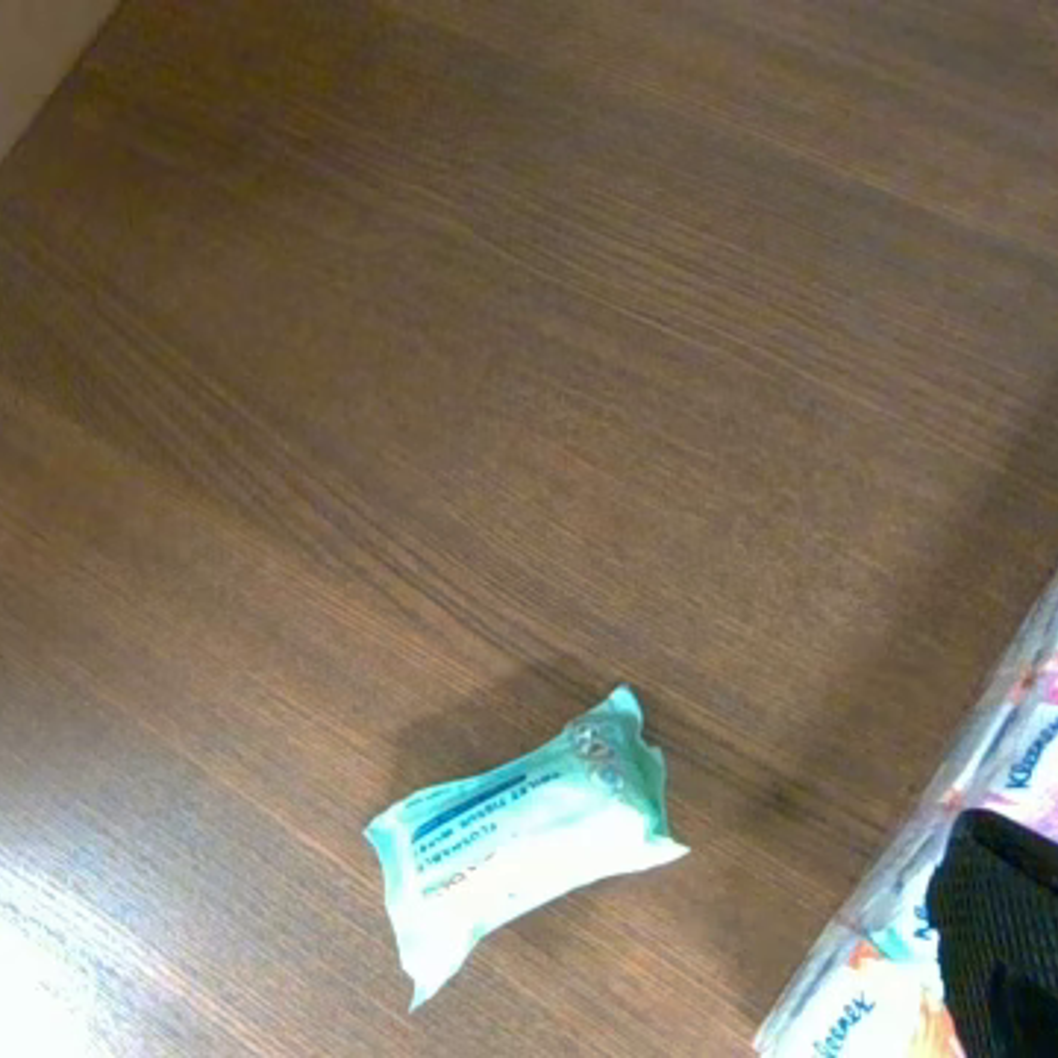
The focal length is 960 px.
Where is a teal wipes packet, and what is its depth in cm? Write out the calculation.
Position in the image: (509, 836)
Edge pixels: (388, 913), (665, 771)
Apparent size = sqrt((665 - 388)^2 + (913 - 771)^2) = 311 px
True size ≈ 11.4 cm
Depth = focal length * true size / apparent size = 960 * 11.4 / 311 = 35.2 cm
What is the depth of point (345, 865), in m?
0.391
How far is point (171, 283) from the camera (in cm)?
49.2
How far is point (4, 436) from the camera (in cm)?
48.3
